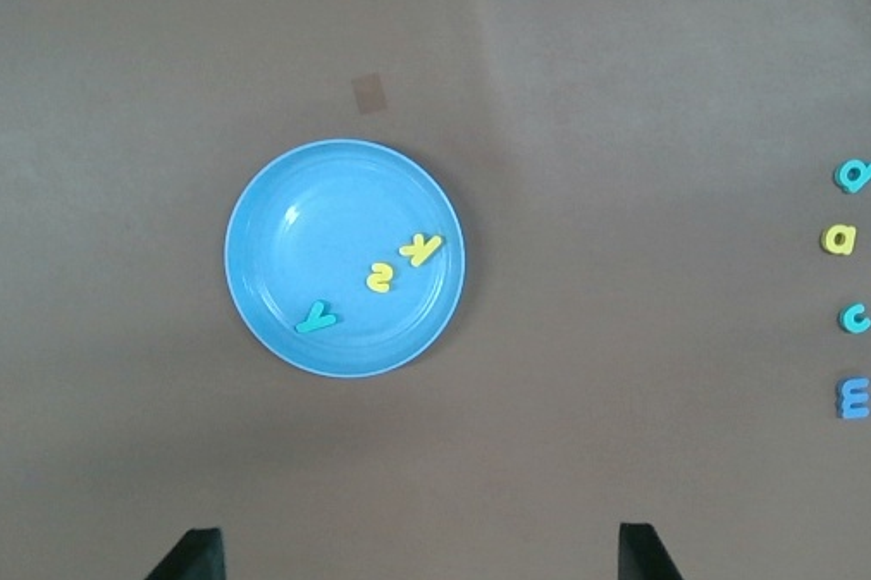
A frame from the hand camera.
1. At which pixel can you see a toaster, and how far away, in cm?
not in the image
